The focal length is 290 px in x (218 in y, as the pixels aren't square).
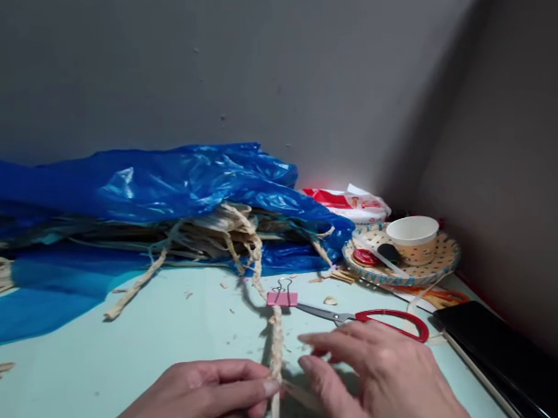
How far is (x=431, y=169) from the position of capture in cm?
51.9

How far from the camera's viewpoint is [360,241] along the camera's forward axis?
452 mm

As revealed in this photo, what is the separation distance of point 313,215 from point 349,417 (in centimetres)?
30.5

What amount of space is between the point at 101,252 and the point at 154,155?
0.613ft

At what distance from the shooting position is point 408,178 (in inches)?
21.10

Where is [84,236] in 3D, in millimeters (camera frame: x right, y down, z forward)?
(-249, 55, 446)

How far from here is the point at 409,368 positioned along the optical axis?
0.131 m

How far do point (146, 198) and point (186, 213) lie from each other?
5.7 centimetres

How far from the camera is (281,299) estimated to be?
29.7cm

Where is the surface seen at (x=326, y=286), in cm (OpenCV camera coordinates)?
(6.1, 13.4, 35.7)

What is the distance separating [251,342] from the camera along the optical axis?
26.6 centimetres

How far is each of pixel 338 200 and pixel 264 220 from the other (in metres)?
0.176

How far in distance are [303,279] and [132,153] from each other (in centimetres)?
32.7

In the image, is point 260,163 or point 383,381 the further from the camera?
point 260,163

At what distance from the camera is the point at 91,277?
371 millimetres

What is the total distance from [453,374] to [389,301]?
0.404 ft

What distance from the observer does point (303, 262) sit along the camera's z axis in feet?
1.316

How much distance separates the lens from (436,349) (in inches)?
9.50

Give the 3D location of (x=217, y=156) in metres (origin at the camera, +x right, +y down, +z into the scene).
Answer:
(-0.079, -0.093, 0.461)
